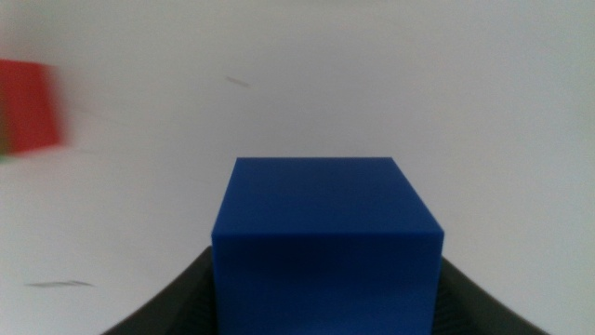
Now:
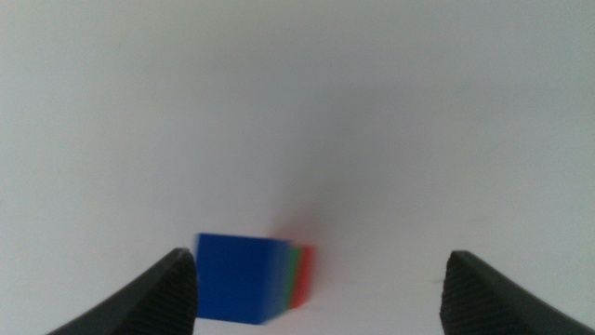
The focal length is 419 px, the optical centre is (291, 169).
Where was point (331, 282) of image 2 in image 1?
[98, 102]
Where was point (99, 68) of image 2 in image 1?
out of view
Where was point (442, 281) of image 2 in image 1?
[249, 75]
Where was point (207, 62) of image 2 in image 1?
out of view
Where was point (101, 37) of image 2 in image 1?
out of view
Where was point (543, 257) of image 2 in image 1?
[378, 20]
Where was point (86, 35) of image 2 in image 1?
out of view
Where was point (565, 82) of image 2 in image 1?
out of view
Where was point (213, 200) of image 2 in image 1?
out of view
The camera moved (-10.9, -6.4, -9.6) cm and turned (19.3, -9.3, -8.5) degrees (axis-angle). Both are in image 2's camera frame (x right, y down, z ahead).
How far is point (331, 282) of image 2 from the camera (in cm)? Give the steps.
In image 1: (98, 102)
Lens distortion: small
Without the rotation = (98, 102) rotated by (-19.3, 9.3, 8.5) degrees = (177, 223)
Parallax in x = 177 - 331 = -154 px
Pixels from centre = 177 - 291 = -114 px
Depth = (focal length * move right - pixels from centre * move ahead) / parallax = (419 * (-10.9) - (-114) * (-9.6)) / (-154) = (-4567.1 - 1094.4) / (-154) = -5661.5 / (-154) = 36.8 cm
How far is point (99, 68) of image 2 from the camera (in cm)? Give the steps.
In image 1: out of view, so can't triangulate
Depth: about 45.3 cm
